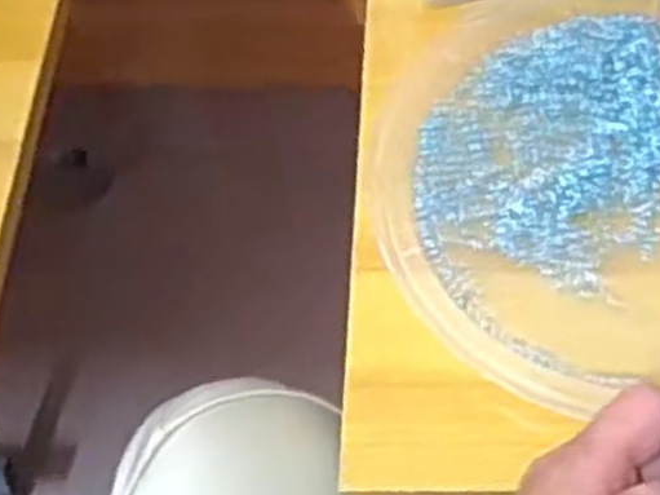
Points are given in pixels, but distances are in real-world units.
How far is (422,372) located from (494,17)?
193mm

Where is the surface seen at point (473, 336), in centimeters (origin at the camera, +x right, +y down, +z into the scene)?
(5.9, 3.7, 41.6)

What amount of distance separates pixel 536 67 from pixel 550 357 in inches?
5.86

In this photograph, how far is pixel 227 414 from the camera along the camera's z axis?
423mm

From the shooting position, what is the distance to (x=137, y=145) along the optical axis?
1.084 metres

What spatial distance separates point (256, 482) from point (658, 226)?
20.4 cm

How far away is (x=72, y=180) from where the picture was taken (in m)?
1.064

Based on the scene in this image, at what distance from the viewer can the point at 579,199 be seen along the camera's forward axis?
1.457 feet

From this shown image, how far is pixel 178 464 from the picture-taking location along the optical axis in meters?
0.420

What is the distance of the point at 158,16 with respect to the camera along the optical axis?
1.343 metres

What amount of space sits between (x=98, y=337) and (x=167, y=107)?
246mm

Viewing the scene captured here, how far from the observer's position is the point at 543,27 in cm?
49.8

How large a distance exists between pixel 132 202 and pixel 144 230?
0.031 meters

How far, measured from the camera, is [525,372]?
402 mm

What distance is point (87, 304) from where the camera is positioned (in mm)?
1052

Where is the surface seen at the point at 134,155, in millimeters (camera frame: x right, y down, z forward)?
(-196, -93, 1085)

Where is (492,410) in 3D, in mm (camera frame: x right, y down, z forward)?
(69, 69, 421)

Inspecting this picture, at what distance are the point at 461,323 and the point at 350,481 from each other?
0.258 feet
